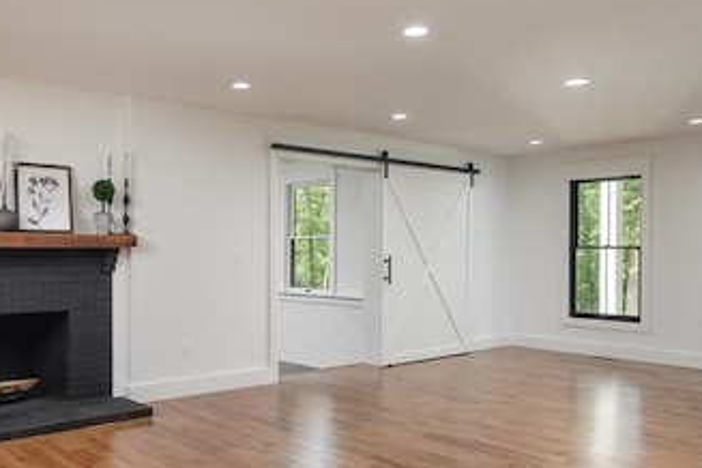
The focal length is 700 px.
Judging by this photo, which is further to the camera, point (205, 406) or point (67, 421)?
point (205, 406)

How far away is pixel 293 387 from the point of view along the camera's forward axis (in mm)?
6421

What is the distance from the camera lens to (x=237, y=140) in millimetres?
6338

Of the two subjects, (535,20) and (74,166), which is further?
(74,166)

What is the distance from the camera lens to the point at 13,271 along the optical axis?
4.91 metres

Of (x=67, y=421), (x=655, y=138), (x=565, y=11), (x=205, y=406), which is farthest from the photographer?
(x=655, y=138)

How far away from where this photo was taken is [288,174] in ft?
29.4

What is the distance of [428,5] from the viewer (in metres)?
3.65

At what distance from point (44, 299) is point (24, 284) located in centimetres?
18

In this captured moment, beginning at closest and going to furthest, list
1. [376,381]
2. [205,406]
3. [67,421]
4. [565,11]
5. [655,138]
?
[565,11] < [67,421] < [205,406] < [376,381] < [655,138]

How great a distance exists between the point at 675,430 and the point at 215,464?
327 cm

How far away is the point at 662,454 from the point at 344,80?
10.7ft

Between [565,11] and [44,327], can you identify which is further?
[44,327]

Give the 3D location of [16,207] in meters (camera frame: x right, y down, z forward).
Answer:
(-2.48, -0.20, 4.95)

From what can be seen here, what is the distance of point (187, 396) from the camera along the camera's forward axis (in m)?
5.83

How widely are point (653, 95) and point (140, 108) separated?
13.7 feet

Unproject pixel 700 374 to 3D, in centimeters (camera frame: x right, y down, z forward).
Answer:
(356, 146, 749)

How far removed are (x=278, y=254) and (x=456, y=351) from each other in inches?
122

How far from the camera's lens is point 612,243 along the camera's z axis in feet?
28.6

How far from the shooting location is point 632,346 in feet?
27.4

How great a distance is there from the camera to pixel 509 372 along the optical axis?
292 inches

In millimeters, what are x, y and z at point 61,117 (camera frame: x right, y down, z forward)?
(-2256, -908, 5250)

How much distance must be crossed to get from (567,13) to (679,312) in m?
5.25
